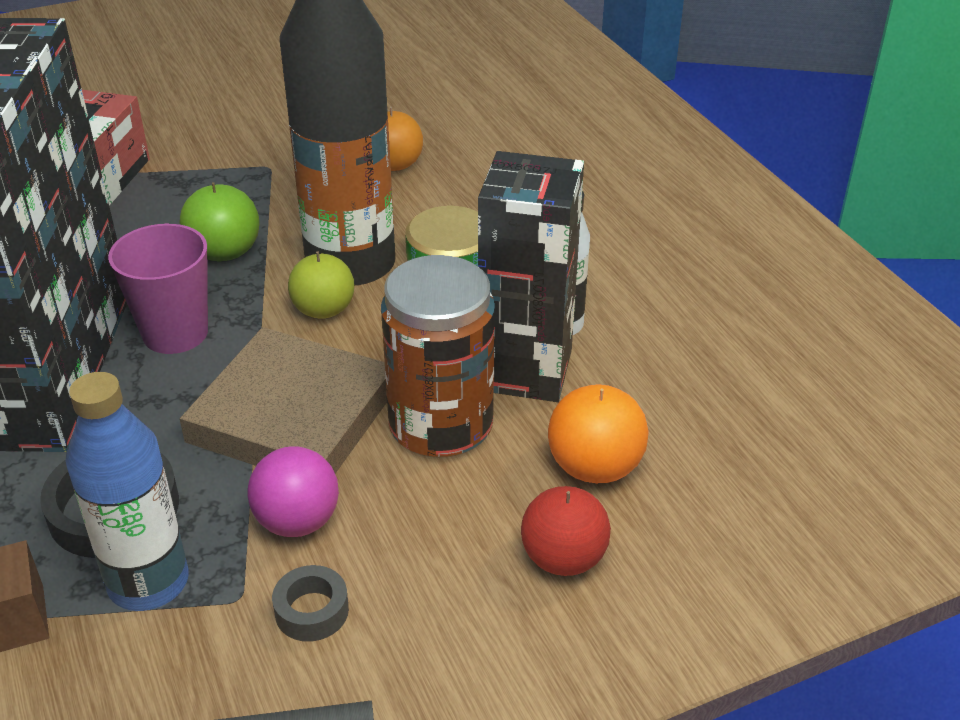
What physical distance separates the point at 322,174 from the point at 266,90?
1.385 ft

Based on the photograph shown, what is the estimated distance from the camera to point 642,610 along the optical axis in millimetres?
842

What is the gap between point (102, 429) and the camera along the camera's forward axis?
0.747m

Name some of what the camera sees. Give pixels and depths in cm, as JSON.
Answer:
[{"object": "ball", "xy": [293, 491], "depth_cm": 85.0}, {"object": "box", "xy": [531, 268], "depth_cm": 92.3}]

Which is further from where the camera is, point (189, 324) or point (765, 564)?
point (189, 324)

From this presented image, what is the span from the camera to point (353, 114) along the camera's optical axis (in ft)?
3.337

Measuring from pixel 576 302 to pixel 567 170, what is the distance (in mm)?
165

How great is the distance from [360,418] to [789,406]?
1.179 feet

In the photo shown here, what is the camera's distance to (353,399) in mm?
967

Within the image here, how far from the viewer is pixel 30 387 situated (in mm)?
914

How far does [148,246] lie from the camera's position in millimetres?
1051

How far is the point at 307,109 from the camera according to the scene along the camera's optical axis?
1.015 m

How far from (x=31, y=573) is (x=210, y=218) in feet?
1.354

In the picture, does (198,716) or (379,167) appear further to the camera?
(379,167)

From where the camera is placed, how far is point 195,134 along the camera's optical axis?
53.03 inches

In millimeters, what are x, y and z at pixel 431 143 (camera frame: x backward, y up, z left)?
(-1333, 242, 54)

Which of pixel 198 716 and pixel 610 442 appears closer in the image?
pixel 198 716

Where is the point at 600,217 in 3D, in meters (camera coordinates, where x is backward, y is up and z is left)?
(-1.220, 0.146, -0.123)
